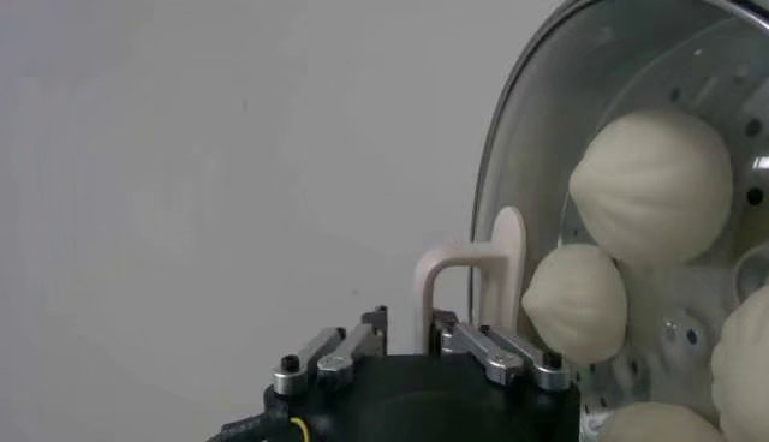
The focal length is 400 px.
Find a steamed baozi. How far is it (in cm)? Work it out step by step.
Position in the image: (574, 302)
Edge pixels: (549, 253), (609, 355)
Apparent size = √((609 − 549)² + (355 − 253)²) = 118 px
True size ≈ 7.3 cm
Distance = focal length × true size ÷ apparent size = 400 × 7.3 ÷ 118 = 24.7 cm
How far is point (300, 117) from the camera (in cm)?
47.6
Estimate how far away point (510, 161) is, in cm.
28.7
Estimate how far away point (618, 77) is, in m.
0.228
